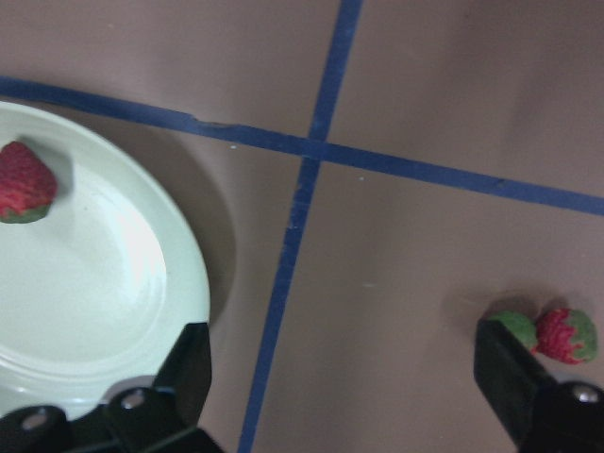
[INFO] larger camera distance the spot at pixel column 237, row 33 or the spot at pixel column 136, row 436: The spot at pixel column 237, row 33
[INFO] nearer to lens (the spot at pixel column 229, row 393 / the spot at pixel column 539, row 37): The spot at pixel column 539, row 37
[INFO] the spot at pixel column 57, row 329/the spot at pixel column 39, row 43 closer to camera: The spot at pixel column 39, row 43
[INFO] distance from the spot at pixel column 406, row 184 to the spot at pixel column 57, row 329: 0.221 metres
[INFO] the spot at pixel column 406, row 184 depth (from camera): 0.232 metres
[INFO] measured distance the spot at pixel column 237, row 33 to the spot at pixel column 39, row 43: 0.093 metres
